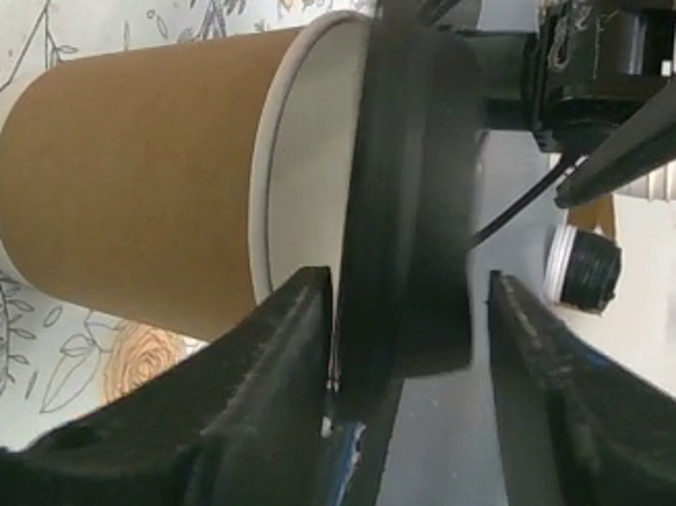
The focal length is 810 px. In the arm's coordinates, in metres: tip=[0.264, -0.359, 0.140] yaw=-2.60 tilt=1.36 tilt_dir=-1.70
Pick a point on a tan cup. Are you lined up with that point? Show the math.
Tan cup: pixel (158, 182)
Going straight down, the gripper lands at: (202, 276)
Gap right in the image ≈ 0.001 m
Gap up in the image ≈ 0.019 m
Image right, in the arm's axes = (cos(yaw), sin(yaw)) = (cos(-2.60), sin(-2.60)) = (-0.857, -0.516)
Image up, in the arm's axes = (-sin(yaw), cos(yaw)) = (0.516, -0.857)
Move = gap right × image right + gap up × image up = 0.001 × (-0.857, -0.516) + 0.019 × (0.516, -0.857) = (0.009, -0.017) m
Goal = tip + move = (0.264, -0.359) + (0.009, -0.017) = (0.273, -0.376) m
Distance to move = √(0.009² + (-0.017)²) = 0.019 m
Lined up (within 0.02 m)? 0.019 < 0.02, so yes
